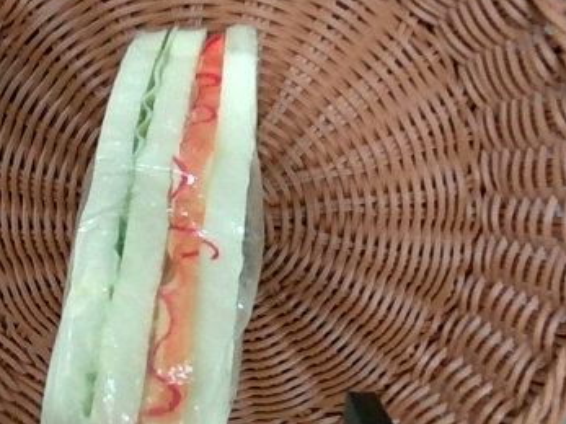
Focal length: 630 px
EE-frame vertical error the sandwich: Up by 0.028 m.
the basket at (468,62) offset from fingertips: Right by 0.110 m, up by 0.090 m, forward by 0.089 m.
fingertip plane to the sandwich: 0.022 m.
